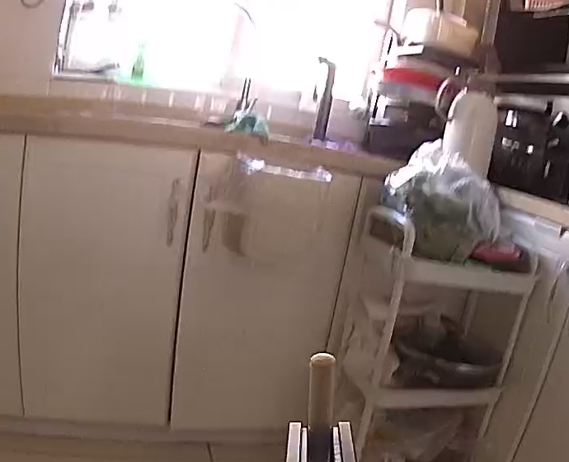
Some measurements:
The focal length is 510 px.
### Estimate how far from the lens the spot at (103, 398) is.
1106 mm.

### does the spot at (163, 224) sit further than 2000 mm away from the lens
Nope.

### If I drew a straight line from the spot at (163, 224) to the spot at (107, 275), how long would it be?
165 mm.

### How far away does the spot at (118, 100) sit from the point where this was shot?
1473 mm.

